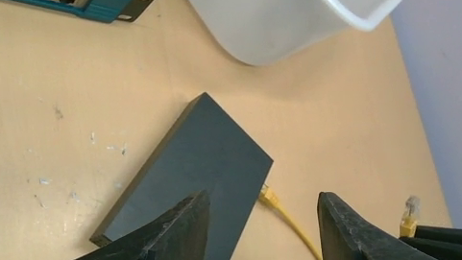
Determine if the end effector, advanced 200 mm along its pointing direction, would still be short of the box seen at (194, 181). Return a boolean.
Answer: False
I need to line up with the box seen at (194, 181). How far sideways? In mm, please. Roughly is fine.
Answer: Left by 62 mm
